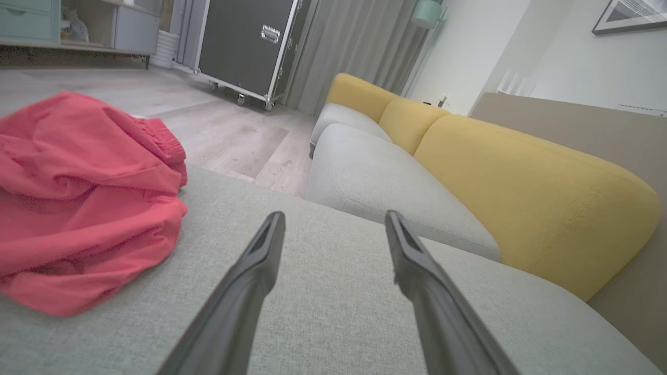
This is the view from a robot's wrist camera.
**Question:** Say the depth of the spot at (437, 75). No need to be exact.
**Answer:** 8 ft.

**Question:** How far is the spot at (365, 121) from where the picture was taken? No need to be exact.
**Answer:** 7 ft.

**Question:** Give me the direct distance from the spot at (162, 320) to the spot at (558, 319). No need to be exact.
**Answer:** 2 ft.

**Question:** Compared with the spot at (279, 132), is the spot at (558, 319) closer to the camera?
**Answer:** Yes.

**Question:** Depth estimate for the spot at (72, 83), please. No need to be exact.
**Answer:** 5 ft.

